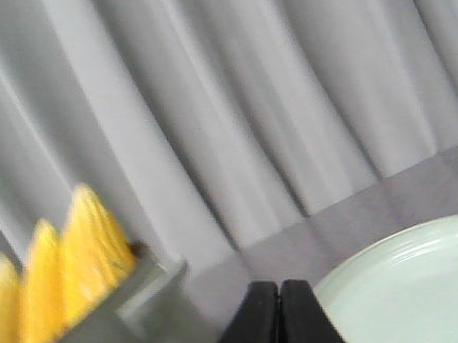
As a diptych made by cutting this image in two, which panel omits the corn, right or left? Return JSON.
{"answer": "right"}

Which half of the photo would a careless crop have to discard to lose the corn, left or right? Return JSON.
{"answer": "left"}

